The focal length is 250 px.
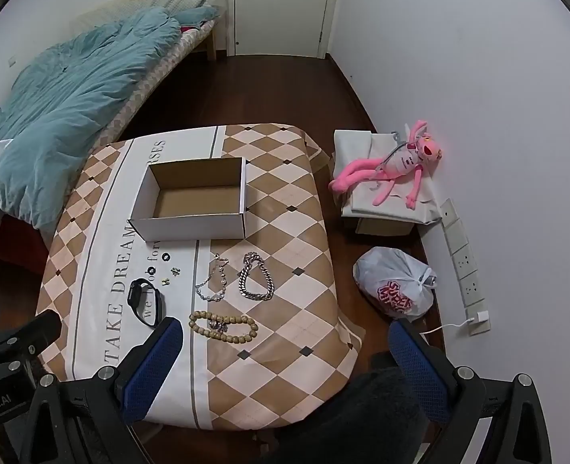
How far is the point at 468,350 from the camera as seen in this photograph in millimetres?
526

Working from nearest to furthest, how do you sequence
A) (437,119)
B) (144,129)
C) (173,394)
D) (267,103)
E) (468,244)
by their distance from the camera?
(173,394) → (468,244) → (437,119) → (144,129) → (267,103)

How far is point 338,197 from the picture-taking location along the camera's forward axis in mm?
837

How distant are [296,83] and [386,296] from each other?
1594 millimetres

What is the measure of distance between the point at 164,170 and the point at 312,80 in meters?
1.680

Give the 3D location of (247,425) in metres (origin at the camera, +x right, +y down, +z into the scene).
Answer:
(-0.050, 0.254, 0.251)

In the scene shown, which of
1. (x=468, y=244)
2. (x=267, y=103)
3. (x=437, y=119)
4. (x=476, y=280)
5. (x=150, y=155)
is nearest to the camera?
(x=150, y=155)

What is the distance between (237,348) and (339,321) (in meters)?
0.155

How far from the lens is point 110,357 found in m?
0.267

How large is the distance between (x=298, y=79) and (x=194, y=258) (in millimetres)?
1755

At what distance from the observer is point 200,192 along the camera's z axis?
430 millimetres

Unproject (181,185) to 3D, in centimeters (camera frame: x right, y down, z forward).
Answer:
(-19.3, -8.8, 42.8)

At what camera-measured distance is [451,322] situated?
0.633 meters

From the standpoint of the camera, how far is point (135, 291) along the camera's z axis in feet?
1.001

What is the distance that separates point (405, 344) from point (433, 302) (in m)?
0.829

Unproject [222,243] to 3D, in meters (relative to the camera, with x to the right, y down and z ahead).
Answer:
(-0.099, 0.018, 0.383)

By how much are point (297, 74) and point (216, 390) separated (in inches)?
80.02

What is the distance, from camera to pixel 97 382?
2.00 inches

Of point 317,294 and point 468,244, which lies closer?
point 317,294

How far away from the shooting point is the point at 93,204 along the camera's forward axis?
15.92 inches

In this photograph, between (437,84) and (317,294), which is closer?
(317,294)

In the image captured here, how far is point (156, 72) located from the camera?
0.789m

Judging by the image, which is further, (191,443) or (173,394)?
(191,443)
